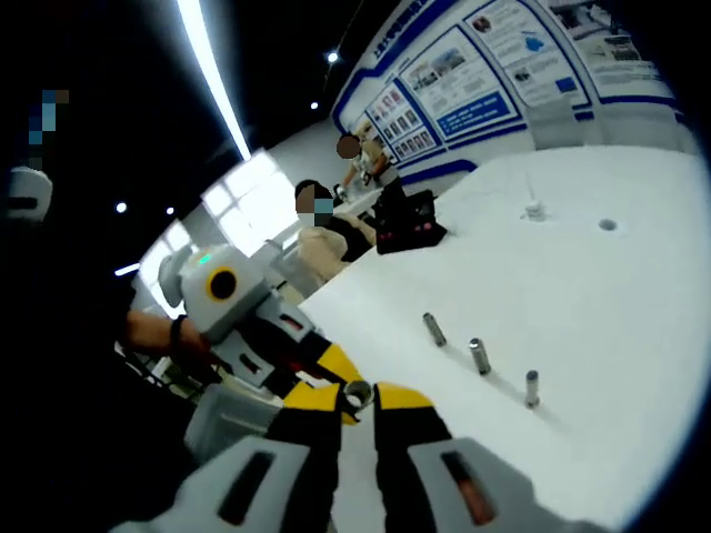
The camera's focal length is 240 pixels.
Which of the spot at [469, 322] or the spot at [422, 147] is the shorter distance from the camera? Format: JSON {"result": "spot at [469, 322]"}
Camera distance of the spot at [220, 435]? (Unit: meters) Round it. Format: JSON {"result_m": 0.2}
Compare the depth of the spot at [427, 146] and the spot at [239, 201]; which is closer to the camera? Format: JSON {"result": "spot at [427, 146]"}
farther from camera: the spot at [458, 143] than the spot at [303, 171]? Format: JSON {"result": false}
